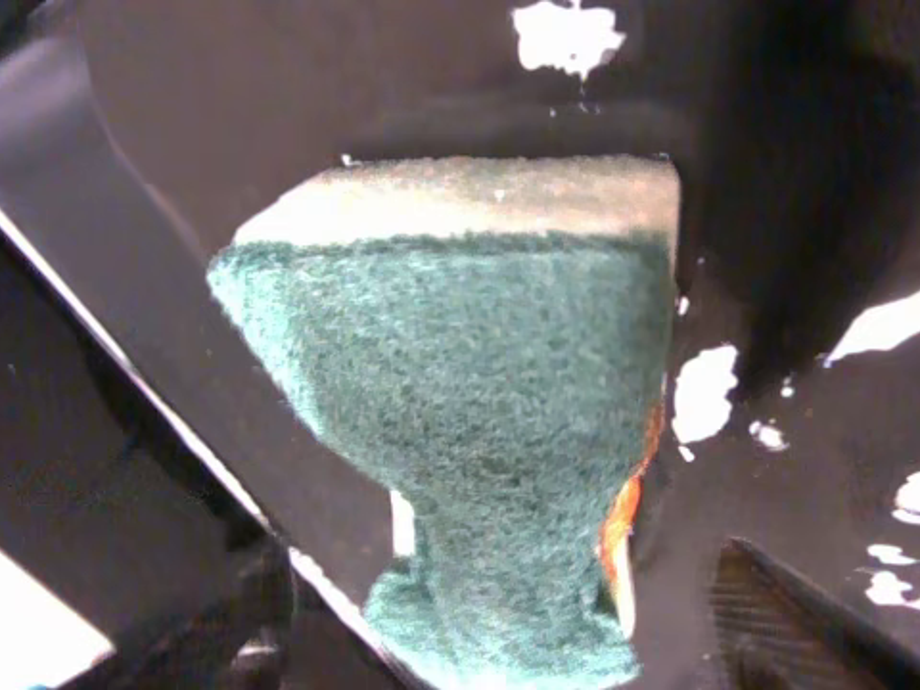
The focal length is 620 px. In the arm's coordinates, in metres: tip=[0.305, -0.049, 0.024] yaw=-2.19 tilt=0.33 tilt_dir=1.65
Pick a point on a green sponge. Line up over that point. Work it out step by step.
Green sponge: pixel (466, 384)
Going straight down, the gripper lands at: (542, 432)
Error right in the picture ~ -0.003 m
Error up in the picture ~ 0.038 m
Picture right, in the arm's axes = (cos(yaw), sin(yaw)) = (cos(-2.19), sin(-2.19)) = (-0.580, -0.814)
Picture up, in the arm's axes = (-sin(yaw), cos(yaw)) = (0.814, -0.580)
Move = error right * picture right + error up * picture up = -0.003 * (-0.580, -0.814) + 0.038 * (0.814, -0.580) = (0.033, -0.020) m
Goal = tip + move = (0.305, -0.049) + (0.033, -0.020) = (0.338, -0.069) m
Distance to move = sqrt(0.033**2 + (-0.020)**2) = 0.039 m
Lined up before the move (within 0.02 m)? 0.039 >= 0.02, so no
